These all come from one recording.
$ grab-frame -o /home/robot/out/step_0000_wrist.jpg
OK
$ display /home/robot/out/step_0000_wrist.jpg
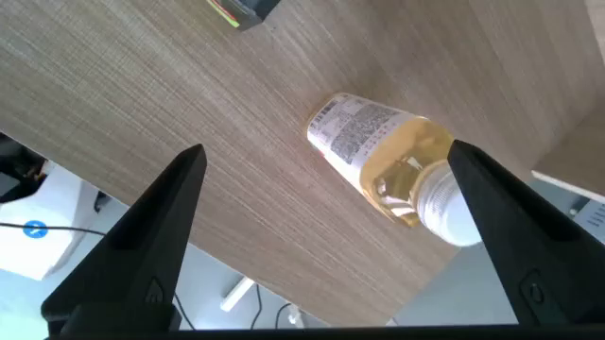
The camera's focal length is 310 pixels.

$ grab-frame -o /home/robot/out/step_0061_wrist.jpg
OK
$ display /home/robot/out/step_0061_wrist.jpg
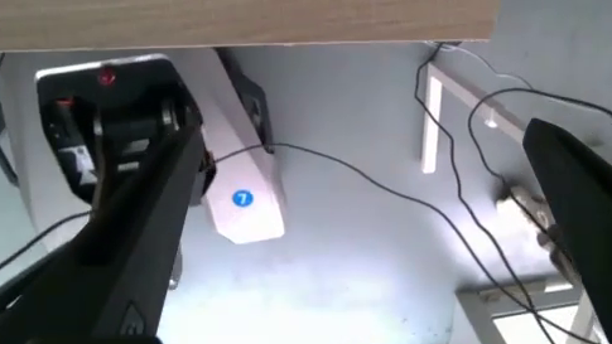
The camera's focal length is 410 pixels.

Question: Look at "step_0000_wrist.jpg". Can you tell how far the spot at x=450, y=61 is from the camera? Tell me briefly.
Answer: Estimated at 0.302 meters.

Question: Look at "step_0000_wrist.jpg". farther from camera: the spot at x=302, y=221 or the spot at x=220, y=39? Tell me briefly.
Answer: That's the spot at x=302, y=221.

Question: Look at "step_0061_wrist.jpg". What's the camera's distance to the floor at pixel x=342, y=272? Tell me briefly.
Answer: It's about 1.382 meters away.

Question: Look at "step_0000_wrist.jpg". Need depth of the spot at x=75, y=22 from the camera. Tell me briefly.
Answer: About 0.210 meters.

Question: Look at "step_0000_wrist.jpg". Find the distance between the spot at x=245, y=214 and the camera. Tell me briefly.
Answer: The camera is 0.293 meters from the spot at x=245, y=214.

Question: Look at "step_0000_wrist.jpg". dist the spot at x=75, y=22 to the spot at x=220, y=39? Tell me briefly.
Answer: Straight line: 0.097 meters.

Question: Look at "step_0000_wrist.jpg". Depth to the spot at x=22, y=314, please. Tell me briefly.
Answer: I'd say 0.973 meters.

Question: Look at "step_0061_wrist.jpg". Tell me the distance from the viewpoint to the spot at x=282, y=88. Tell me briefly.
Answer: Estimated at 1.104 meters.

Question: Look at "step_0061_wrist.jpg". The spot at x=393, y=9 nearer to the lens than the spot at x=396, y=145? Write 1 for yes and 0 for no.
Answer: 1

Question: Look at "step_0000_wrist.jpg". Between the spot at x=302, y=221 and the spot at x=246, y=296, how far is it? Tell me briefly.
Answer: Around 1.064 meters.

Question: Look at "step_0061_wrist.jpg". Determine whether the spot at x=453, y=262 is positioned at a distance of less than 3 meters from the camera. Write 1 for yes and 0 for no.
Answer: 1

